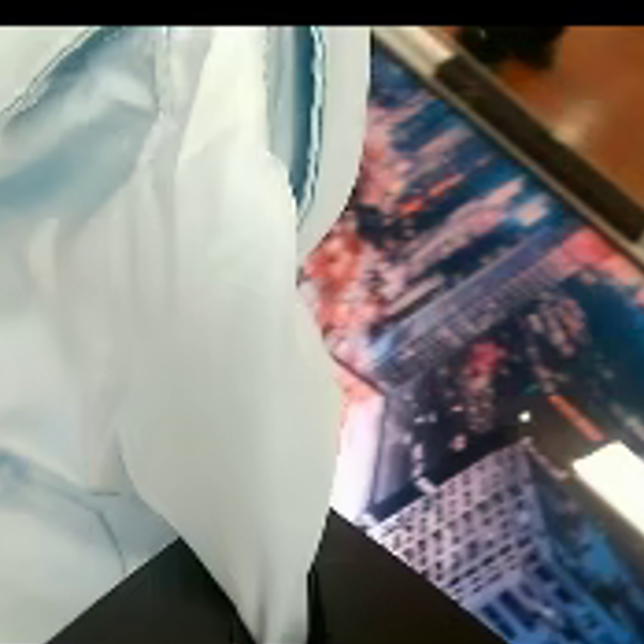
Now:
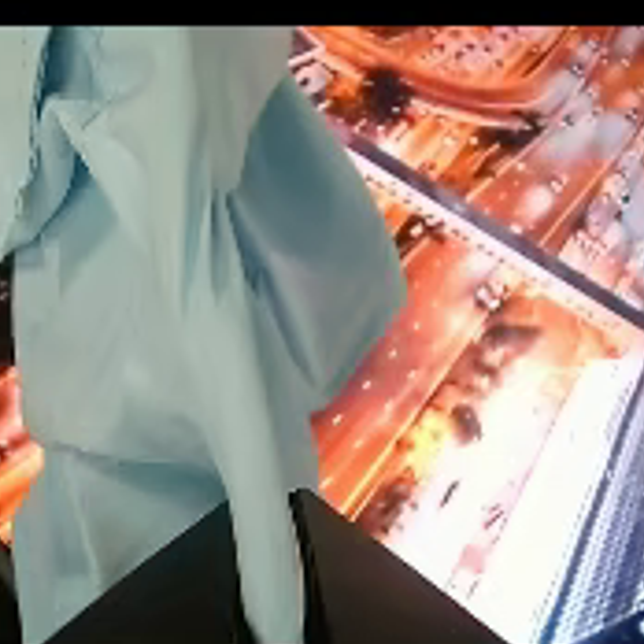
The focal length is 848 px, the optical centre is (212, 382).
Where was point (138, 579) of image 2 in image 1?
on the gripper
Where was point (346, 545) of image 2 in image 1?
on the gripper
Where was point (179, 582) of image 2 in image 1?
on the gripper
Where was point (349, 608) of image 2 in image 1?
on the gripper
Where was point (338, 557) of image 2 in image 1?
on the gripper
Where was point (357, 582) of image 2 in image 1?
on the gripper
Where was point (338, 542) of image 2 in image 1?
on the gripper
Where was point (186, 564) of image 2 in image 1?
on the gripper
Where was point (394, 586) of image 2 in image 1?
on the gripper
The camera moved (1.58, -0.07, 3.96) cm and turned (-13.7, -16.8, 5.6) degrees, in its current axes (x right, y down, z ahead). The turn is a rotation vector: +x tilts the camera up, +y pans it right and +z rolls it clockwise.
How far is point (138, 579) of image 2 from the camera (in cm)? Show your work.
In image 1: it moves with the camera, so can't triangulate
Depth by eye: about 12.0 cm
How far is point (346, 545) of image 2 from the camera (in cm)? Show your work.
In image 1: it moves with the camera, so can't triangulate
Depth by eye: about 13.4 cm
